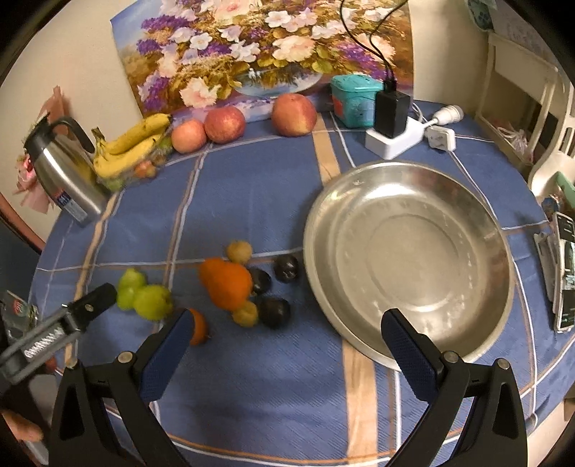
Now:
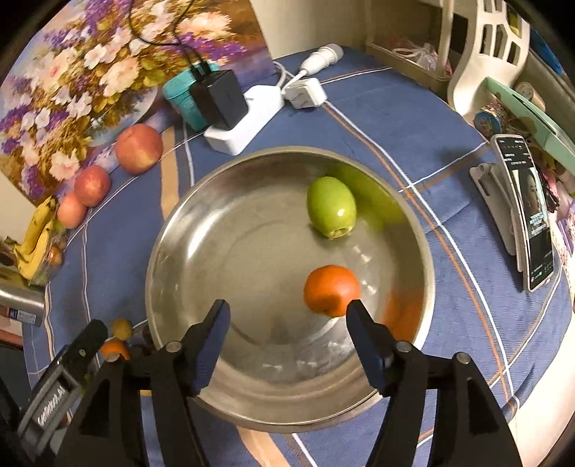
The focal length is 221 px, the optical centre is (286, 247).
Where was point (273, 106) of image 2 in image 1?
[417, 137]
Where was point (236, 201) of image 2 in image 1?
[393, 190]
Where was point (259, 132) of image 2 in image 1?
[404, 151]
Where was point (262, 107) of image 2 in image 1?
[411, 134]
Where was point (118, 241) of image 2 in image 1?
[253, 179]
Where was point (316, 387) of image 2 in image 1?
hidden
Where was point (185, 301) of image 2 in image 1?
[335, 247]
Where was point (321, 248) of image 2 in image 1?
[444, 247]
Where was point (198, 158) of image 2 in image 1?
[352, 148]
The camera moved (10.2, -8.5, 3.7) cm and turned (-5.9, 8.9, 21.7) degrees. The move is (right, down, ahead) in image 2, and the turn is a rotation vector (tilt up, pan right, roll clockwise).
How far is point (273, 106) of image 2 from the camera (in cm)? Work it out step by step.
Match in image 1: (417, 137)
Lens distortion: too large to triangulate
Depth: about 25.2 cm
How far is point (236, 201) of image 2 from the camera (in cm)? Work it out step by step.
Match in image 1: (393, 190)
Lens distortion: too large to triangulate
Depth: about 21.3 cm
